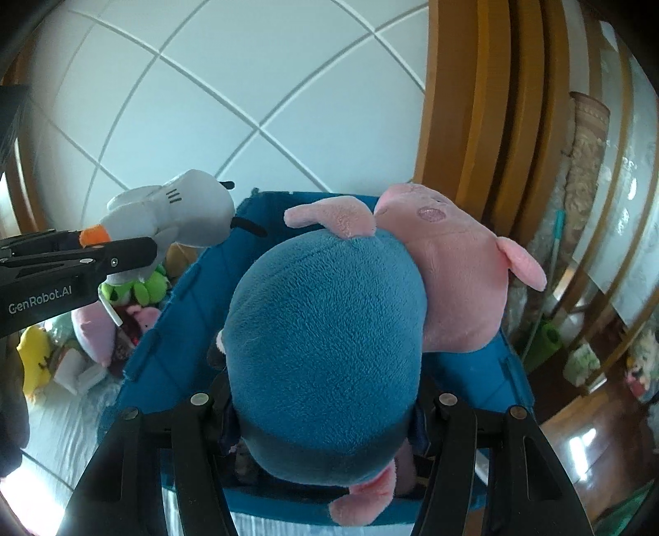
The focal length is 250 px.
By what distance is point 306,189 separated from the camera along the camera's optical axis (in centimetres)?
71.4

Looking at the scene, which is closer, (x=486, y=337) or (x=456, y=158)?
(x=486, y=337)

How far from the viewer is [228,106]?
0.546m

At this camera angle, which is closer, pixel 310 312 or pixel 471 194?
pixel 310 312

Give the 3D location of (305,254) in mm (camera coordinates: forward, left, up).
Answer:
(86, 8, 5)

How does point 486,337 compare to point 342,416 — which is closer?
point 342,416

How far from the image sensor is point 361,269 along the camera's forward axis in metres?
0.084

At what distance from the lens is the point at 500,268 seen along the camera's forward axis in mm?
113

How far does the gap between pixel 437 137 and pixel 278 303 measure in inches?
24.96

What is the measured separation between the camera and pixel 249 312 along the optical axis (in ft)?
0.265

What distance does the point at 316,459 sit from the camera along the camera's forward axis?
2.60 inches

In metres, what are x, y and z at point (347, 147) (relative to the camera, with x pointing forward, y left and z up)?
(0.649, -0.051, 0.334)

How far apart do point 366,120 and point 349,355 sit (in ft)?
2.262

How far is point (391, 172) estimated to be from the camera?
69.8 centimetres

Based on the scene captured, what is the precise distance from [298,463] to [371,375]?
1.60 inches

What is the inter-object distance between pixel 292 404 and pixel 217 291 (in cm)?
32.3

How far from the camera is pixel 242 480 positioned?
0.882ft

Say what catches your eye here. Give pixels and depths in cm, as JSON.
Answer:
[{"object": "pink pig toy", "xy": [330, 330], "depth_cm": 7.5}]
